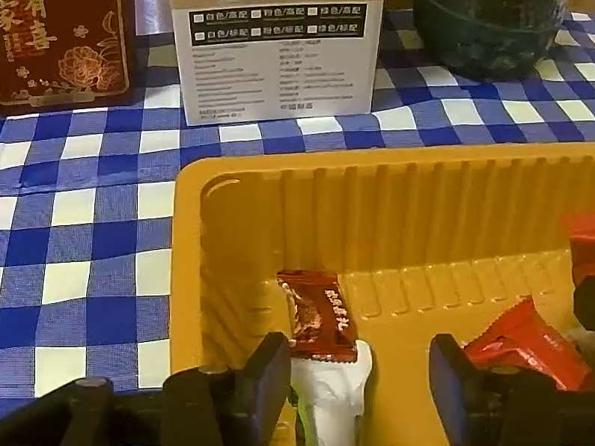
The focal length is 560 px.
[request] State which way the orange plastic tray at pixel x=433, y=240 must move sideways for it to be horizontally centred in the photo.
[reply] left
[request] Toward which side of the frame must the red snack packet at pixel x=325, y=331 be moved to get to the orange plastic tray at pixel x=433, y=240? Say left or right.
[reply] right
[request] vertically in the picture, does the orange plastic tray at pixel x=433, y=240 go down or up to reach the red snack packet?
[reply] down
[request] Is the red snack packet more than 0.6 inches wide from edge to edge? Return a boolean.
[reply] true
